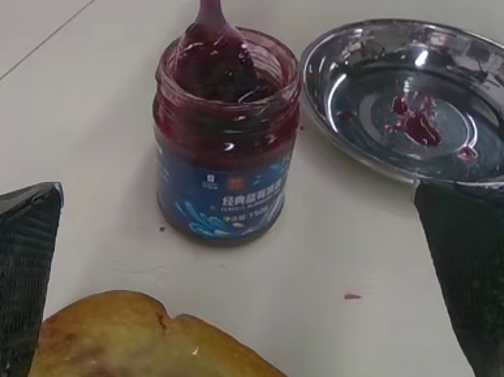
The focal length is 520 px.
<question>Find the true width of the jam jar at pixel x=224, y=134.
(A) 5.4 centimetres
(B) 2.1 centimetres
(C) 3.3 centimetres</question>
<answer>A</answer>
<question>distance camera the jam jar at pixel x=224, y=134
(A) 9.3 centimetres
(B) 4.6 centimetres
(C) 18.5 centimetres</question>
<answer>C</answer>
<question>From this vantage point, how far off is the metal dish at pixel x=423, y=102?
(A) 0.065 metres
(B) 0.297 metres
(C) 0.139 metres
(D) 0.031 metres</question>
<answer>B</answer>
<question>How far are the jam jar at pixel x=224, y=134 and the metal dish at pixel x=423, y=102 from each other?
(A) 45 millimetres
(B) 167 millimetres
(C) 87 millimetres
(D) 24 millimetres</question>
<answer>B</answer>
